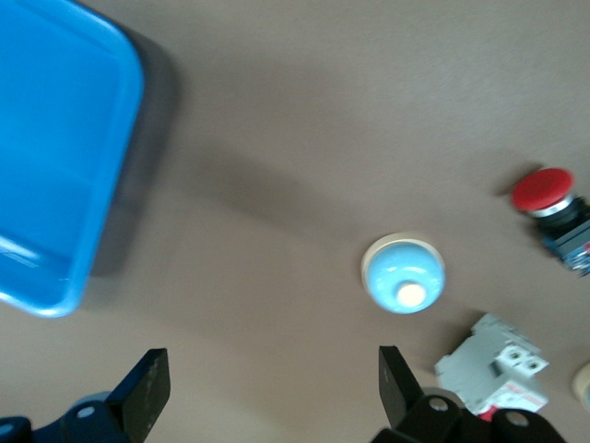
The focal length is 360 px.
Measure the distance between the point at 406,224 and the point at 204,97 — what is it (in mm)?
185

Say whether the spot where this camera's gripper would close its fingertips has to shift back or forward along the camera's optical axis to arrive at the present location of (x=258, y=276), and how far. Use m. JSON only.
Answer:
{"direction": "forward", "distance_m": 0.155}

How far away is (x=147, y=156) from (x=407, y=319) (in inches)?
10.37

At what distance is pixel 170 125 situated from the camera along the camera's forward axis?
27.7 cm

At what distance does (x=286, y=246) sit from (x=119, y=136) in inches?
6.00

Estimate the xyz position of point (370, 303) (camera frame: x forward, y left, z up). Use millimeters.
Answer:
(317, -65, -71)

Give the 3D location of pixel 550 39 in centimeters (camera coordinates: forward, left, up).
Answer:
(23.0, -16.5, 12.0)

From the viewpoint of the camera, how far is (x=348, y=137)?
0.874 feet

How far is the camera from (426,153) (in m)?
0.265

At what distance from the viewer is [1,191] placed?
1.020 ft

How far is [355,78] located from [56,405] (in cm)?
47.9

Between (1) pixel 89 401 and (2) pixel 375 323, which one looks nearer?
(1) pixel 89 401

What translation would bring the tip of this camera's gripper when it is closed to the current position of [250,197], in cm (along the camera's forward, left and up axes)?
(12.8, 2.7, 8.0)

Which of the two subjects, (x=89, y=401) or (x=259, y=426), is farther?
(x=259, y=426)

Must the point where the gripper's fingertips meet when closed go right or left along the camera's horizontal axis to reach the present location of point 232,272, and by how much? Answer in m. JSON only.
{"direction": "left", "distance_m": 0.047}

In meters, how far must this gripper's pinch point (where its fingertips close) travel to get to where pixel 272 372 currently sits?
0.216

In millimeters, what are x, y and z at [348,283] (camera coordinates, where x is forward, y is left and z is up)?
(312, -45, -53)

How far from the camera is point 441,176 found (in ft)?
0.886

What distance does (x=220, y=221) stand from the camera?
0.994ft

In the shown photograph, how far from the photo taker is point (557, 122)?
0.248 metres

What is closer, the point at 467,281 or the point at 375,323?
the point at 467,281

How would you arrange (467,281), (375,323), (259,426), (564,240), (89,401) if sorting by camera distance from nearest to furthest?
(89,401)
(564,240)
(467,281)
(375,323)
(259,426)

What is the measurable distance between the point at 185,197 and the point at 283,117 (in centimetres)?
10.6

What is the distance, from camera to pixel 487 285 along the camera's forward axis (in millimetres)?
300

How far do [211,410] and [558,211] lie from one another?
0.376m

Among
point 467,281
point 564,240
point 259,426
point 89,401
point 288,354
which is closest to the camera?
point 89,401

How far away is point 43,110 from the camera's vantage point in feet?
0.916
